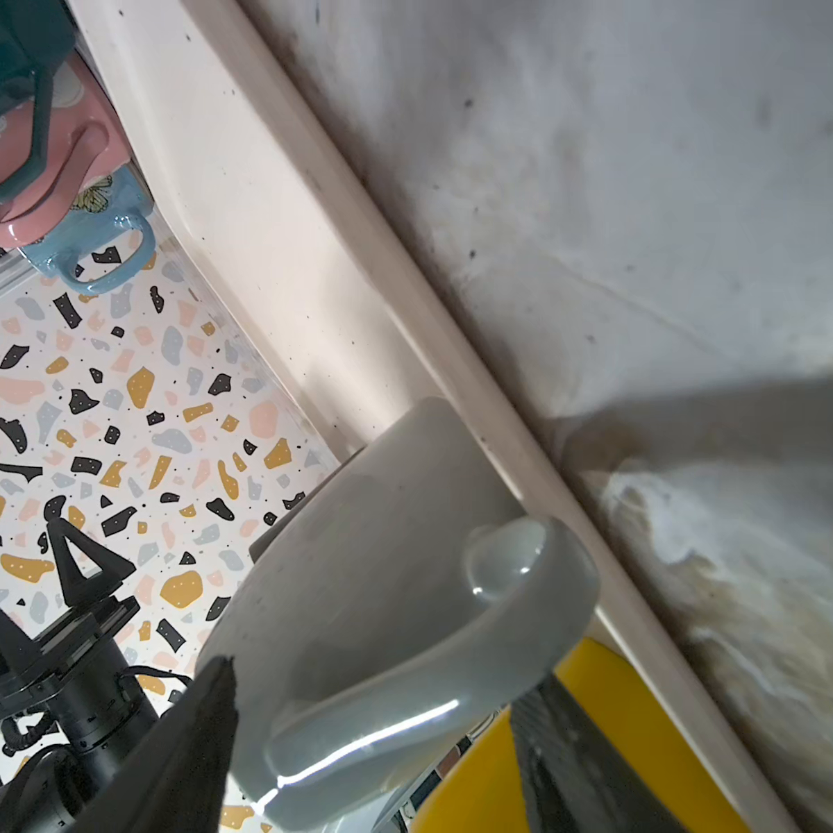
Would shifting the gripper slightly leftward, as seen by the camera, bring it nearer to the blue mug located at column 112, row 209? -> yes
If a depth image from this camera shows near things brighter, would the handle located at column 1, row 192 appear darker than the blue mug located at column 112, row 209? -> no
